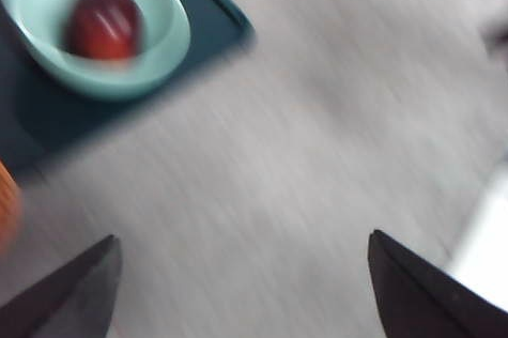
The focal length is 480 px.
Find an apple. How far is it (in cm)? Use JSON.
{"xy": [104, 25], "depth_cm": 35.3}
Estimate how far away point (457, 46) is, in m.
0.588
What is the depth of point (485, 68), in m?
0.585
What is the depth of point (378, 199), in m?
0.424
